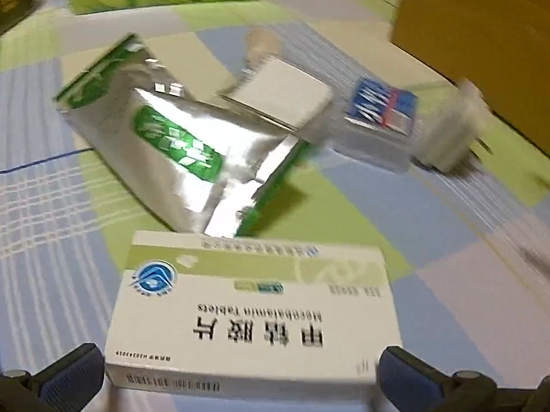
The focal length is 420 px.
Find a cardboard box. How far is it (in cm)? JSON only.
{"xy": [224, 317], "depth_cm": 15.4}
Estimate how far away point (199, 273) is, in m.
0.17
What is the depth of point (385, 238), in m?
0.24
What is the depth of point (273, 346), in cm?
15.1
